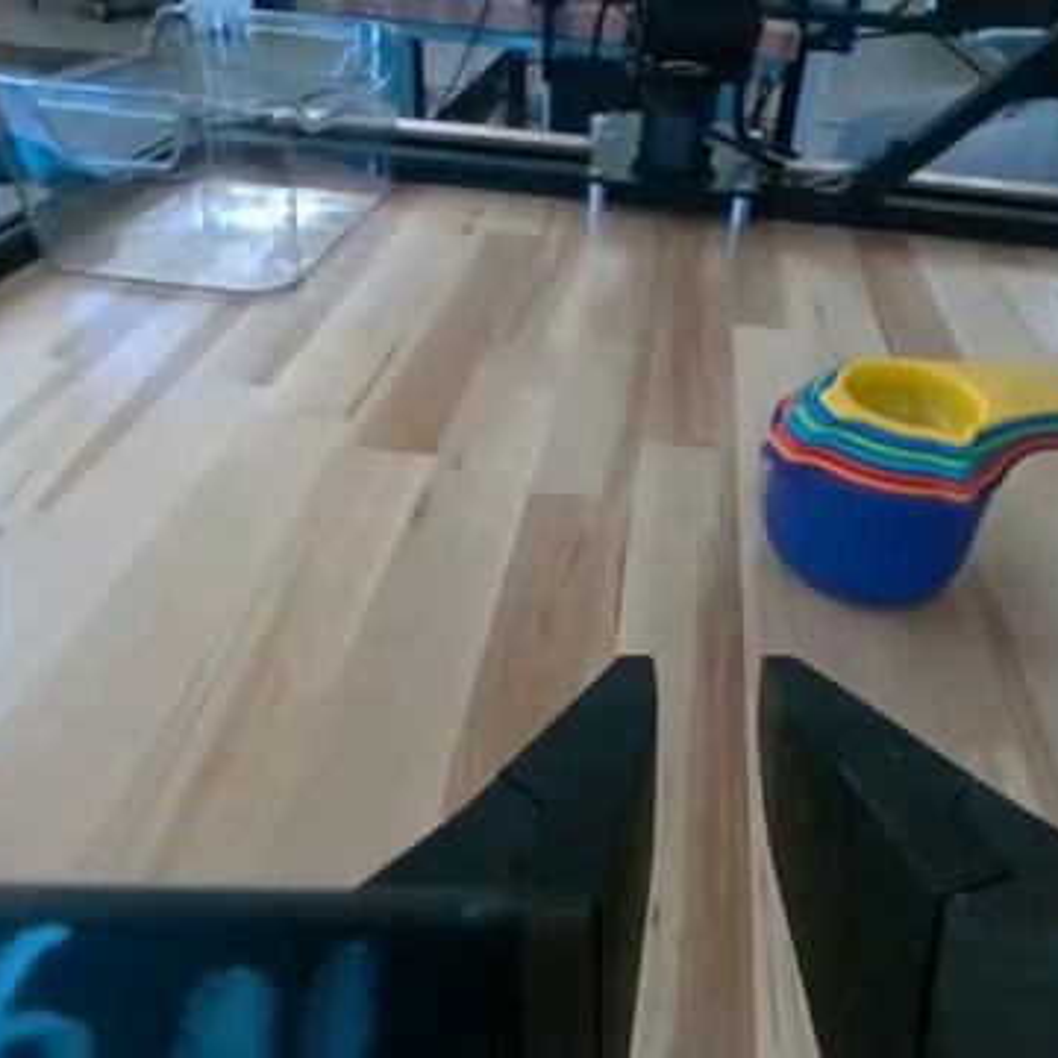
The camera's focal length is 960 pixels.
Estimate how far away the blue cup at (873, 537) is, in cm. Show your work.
Physical size ≈ 7.3 cm
Edges: (766, 516), (965, 555)
Apparent size = sqrt((965 - 766)^2 + (555 - 516)^2) = 203 px
Depth = focal length * physical size / apparent size = 960 * 7.3 / 203 = 34.5 cm
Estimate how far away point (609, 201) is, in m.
0.727
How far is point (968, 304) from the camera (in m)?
0.615
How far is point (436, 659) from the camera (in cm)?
31.6
